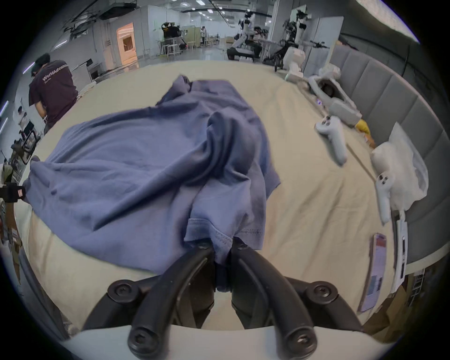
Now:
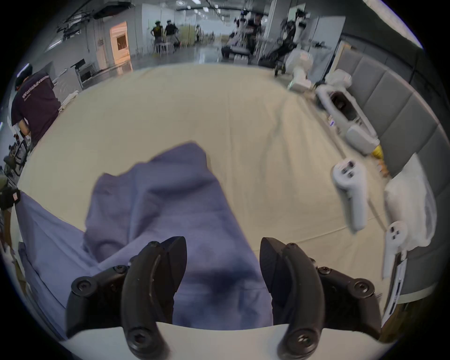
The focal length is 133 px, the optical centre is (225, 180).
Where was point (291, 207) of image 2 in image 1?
[283, 130]
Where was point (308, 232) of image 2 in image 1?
[297, 145]
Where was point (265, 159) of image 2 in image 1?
[264, 109]
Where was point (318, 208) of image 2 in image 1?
[303, 136]
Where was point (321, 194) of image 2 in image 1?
[306, 130]
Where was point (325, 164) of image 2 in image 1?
[308, 118]
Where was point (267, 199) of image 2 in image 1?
[266, 124]
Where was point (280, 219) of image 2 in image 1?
[276, 134]
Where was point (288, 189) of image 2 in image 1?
[280, 123]
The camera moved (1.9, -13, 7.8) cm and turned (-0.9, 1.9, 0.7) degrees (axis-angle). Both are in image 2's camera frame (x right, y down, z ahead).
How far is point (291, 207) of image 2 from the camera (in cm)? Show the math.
In image 1: (283, 130)
Lens distortion: too large to triangulate
Depth ≈ 14.9 cm
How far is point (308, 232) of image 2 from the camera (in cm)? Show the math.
In image 1: (297, 145)
Lens distortion: too large to triangulate
Depth ≈ 13.4 cm
